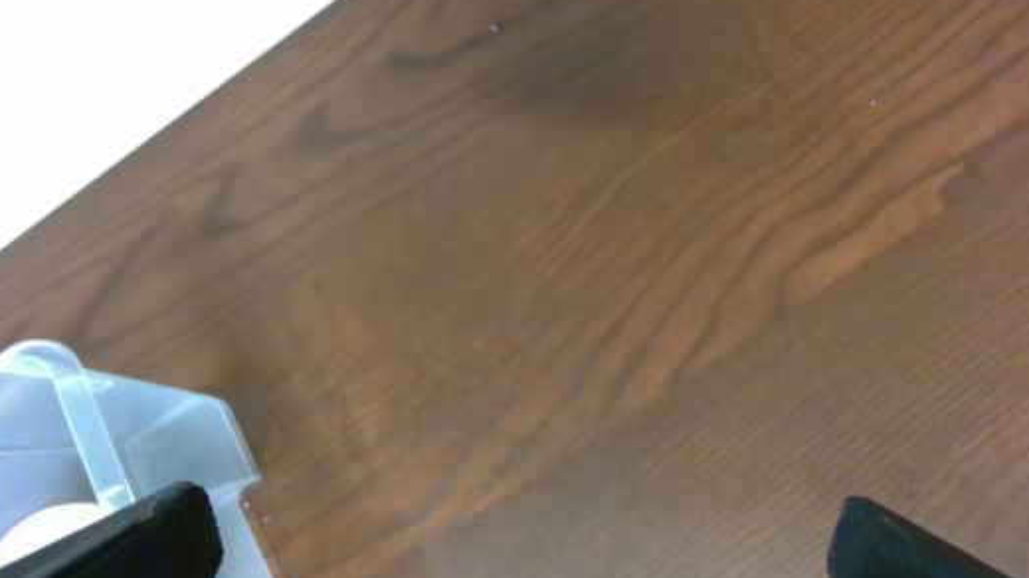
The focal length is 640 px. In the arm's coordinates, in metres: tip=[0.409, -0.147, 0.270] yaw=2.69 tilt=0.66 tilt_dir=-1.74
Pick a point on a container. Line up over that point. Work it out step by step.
Container: pixel (52, 432)
Spot straight below the gripper: (622, 467)
Gap right in the picture: about -0.318 m
Gap up in the picture: about 0.017 m
Picture right, in the arm's axes = (cos(yaw), sin(yaw)) = (cos(2.69), sin(2.69)) = (-0.900, 0.436)
Picture up, in the arm's axes = (-sin(yaw), cos(yaw)) = (-0.436, -0.900)
Move = gap right * picture right + gap up * picture up = -0.318 * (-0.900, 0.436) + 0.017 * (-0.436, -0.900) = (0.279, -0.154) m
New position = tip + move = (0.409, -0.147) + (0.279, -0.154) = (0.688, -0.301) m
Length of the move = sqrt(0.279^2 + (-0.154)^2) = 0.319 m
Already lined up (within 0.02 m)? 0.319 >= 0.02, so no
